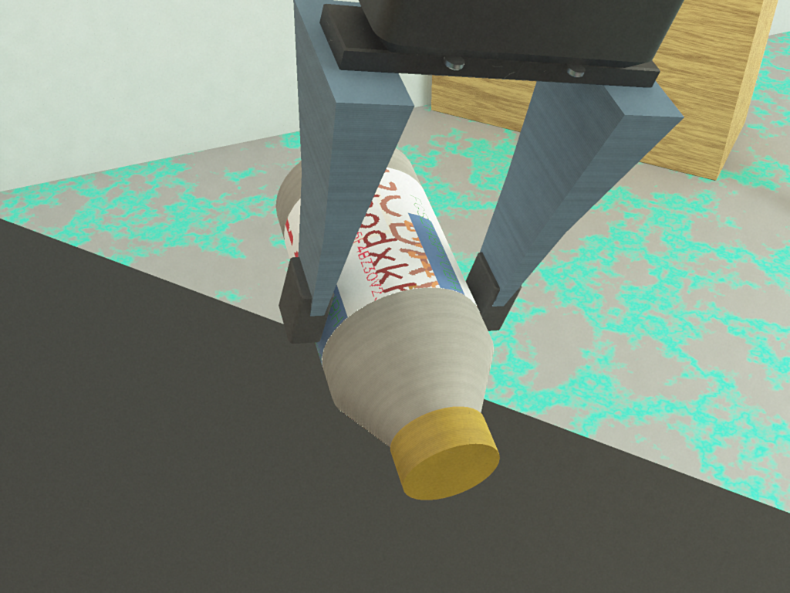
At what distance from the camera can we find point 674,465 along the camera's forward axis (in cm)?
136.3

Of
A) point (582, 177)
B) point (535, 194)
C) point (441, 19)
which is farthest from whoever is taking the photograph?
point (535, 194)

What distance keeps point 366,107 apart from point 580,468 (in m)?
0.399

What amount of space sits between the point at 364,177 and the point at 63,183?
76.04 inches

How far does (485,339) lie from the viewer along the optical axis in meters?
0.278

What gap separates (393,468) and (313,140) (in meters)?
0.353

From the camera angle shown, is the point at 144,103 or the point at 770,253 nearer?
the point at 770,253

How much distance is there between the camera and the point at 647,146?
24.1 centimetres

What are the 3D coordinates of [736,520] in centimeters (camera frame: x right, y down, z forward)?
(19.9, 13.1, 52.0)

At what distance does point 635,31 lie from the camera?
0.216m

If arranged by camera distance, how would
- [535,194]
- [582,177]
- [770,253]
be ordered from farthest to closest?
1. [770,253]
2. [535,194]
3. [582,177]

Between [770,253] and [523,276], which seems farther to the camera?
[770,253]

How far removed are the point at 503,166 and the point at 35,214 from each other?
1033 mm

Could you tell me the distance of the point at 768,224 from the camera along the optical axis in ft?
6.128

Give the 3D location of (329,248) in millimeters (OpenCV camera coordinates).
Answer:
(-18, -13, 245)

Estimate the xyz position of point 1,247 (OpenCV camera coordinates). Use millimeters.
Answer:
(-323, -40, 732)

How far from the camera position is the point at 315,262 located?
25.4 centimetres

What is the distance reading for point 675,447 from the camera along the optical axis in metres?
1.392

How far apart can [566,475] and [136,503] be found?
259mm

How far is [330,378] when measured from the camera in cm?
27.7

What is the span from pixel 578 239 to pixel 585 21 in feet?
5.414

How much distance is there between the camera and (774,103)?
7.515ft

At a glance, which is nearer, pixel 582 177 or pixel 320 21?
pixel 320 21
